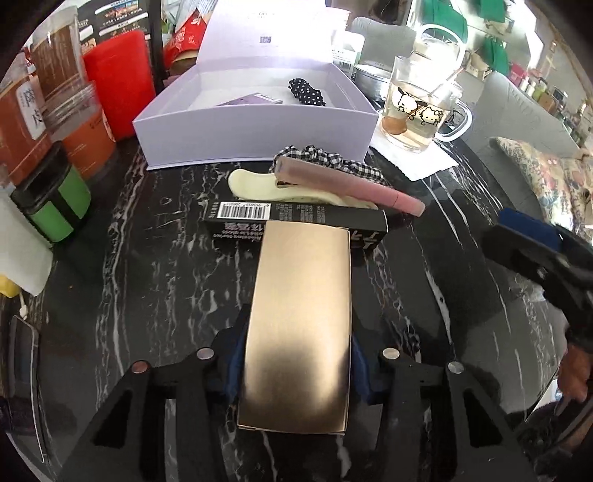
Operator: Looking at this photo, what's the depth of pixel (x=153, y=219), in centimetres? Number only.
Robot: 15.7
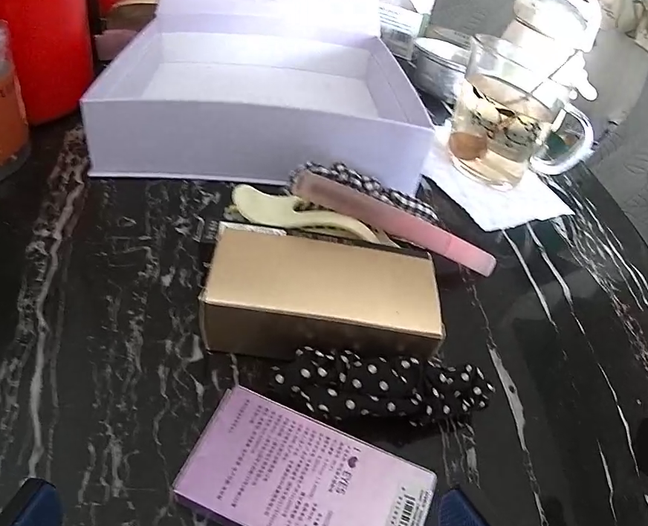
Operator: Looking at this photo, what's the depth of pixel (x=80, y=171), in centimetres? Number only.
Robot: 28.2
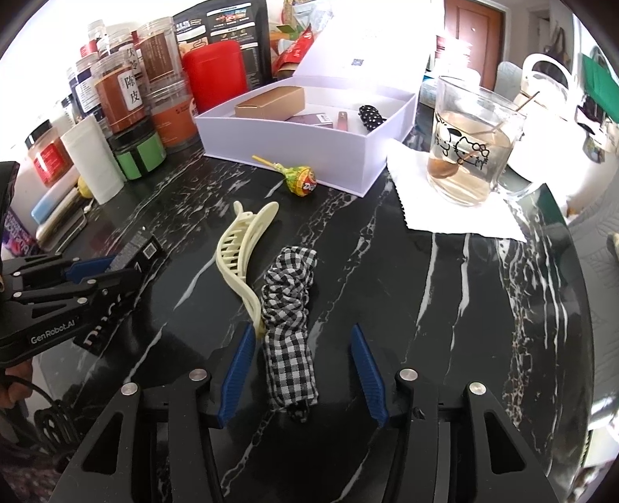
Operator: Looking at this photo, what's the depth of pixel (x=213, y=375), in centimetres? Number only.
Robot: 7.5
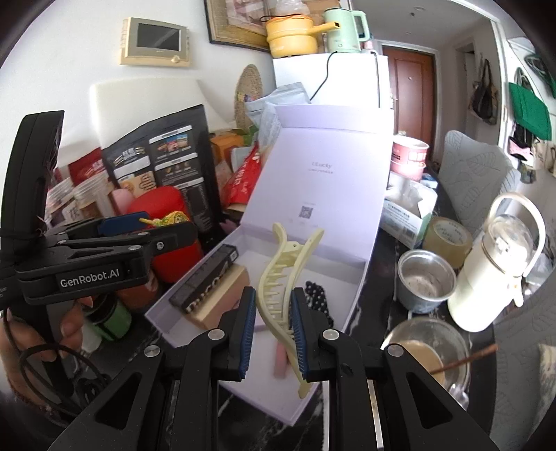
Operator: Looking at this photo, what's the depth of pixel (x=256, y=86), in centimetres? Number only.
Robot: 58.5
